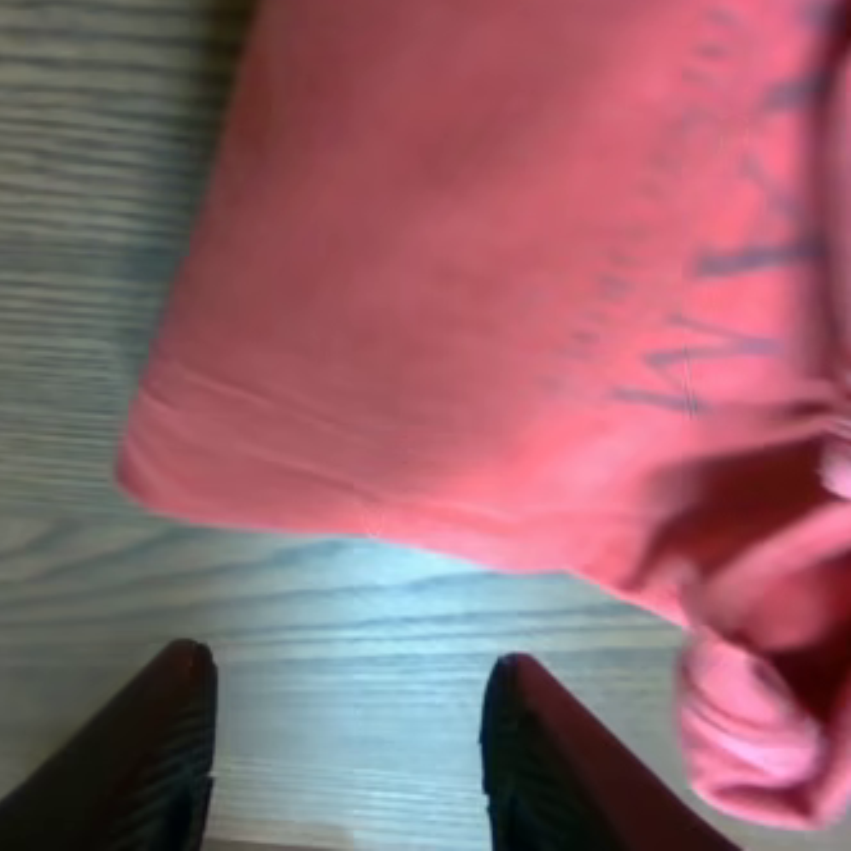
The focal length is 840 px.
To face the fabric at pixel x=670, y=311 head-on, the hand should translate 5.3cm right and 2.3cm up.
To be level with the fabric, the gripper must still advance 6.0cm.
